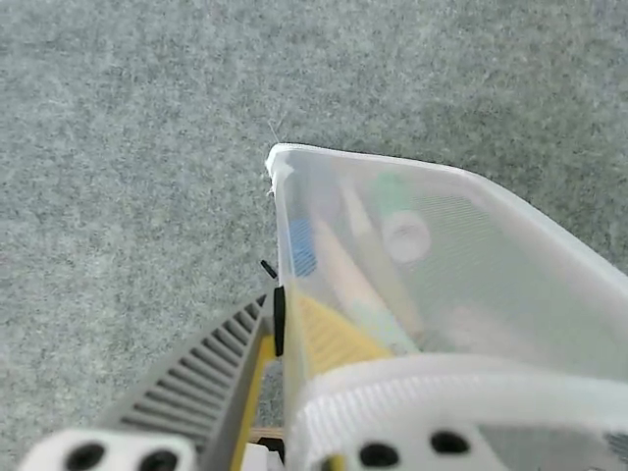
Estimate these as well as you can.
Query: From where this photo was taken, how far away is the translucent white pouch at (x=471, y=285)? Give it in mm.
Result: Looks like 196 mm.
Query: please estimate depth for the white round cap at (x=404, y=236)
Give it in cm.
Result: Depth: 20.4 cm.
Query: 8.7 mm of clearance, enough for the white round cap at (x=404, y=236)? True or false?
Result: false
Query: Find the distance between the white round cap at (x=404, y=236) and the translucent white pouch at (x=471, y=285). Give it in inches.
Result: Straight line: 1.4 in.
